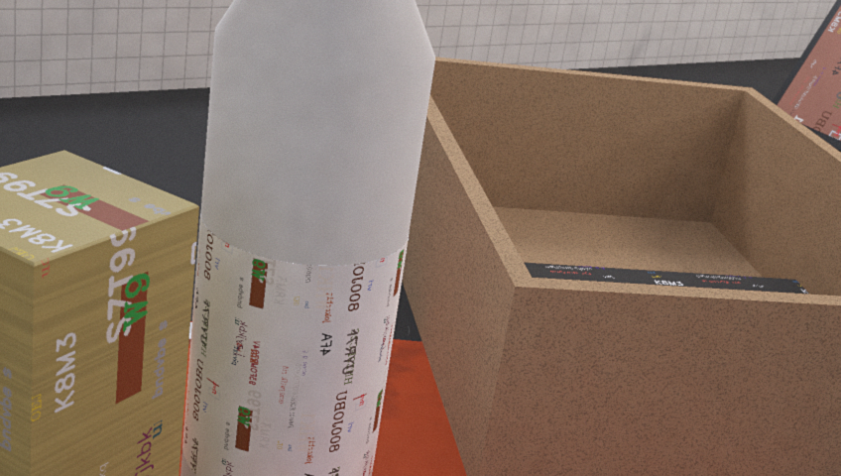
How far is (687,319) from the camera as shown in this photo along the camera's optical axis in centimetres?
58.2

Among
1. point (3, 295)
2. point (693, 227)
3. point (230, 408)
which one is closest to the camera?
point (3, 295)

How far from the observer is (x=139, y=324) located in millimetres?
420

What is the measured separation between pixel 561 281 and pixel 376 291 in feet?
0.40

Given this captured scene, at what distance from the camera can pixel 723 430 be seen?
2.014 ft

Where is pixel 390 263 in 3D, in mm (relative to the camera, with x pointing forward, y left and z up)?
(487, 12, -10)

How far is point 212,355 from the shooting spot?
0.49 metres

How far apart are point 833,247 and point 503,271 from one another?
34.6cm

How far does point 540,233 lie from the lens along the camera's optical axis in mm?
935

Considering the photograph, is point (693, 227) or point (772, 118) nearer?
point (772, 118)

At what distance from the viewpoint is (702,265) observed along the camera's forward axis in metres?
0.92

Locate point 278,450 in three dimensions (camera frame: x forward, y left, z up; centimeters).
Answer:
(49.9, 6.0, -8.9)

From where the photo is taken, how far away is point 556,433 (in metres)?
0.60

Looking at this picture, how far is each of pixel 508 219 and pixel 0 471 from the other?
1.948ft

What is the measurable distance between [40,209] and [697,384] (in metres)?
0.34

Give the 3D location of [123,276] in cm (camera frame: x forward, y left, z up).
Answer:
(40.4, 10.1, -1.3)

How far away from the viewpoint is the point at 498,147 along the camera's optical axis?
952 millimetres

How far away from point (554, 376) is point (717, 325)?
0.276ft

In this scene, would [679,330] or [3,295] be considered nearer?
[3,295]

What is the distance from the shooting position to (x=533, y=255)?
89.3cm

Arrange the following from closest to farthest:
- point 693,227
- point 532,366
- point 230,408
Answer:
point 230,408 < point 532,366 < point 693,227

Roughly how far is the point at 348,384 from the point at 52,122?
61.1 cm

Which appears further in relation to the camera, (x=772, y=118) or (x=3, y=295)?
(x=772, y=118)
